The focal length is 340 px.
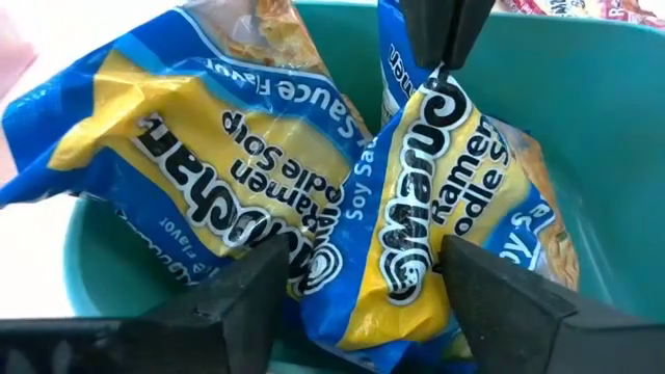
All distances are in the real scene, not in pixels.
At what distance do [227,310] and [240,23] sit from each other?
0.275 feet

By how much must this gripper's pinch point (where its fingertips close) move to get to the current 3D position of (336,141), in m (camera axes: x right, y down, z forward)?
(-0.010, -0.035, 0.005)

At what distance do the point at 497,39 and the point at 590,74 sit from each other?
4.5cm

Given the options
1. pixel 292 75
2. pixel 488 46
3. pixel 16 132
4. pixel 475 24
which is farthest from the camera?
pixel 488 46

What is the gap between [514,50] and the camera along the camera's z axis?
158mm

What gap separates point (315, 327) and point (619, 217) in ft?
0.529

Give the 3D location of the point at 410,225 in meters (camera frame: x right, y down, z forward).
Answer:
(0.020, 0.010, 0.090)

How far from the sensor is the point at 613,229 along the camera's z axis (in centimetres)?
16.0

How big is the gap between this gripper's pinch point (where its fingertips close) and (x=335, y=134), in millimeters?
39

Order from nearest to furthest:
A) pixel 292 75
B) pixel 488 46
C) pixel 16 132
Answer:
pixel 16 132 < pixel 292 75 < pixel 488 46

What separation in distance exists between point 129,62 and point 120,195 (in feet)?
0.101

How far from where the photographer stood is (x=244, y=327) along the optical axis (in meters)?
0.068

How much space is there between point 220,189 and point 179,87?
1.10 inches

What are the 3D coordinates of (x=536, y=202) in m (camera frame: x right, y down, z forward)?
(0.067, 0.004, 0.111)

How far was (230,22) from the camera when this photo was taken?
0.099m

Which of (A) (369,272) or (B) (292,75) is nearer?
(A) (369,272)

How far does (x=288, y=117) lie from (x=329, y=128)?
1.4cm

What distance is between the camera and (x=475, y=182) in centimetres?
10.3

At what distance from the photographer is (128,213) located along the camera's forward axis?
81 millimetres

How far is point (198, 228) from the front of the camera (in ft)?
0.291

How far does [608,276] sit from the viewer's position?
0.152 meters

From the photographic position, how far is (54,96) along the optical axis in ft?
0.224

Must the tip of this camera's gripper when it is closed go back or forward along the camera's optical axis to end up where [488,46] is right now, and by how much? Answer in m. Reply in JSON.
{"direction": "forward", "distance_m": 0.050}

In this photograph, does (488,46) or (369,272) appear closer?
(369,272)

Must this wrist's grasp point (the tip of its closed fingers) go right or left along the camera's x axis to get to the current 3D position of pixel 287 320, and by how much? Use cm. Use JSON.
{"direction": "left", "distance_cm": 2.5}

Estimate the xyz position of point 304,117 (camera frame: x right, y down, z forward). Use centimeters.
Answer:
(-1.0, -2.4, 11.0)

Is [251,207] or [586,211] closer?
[251,207]
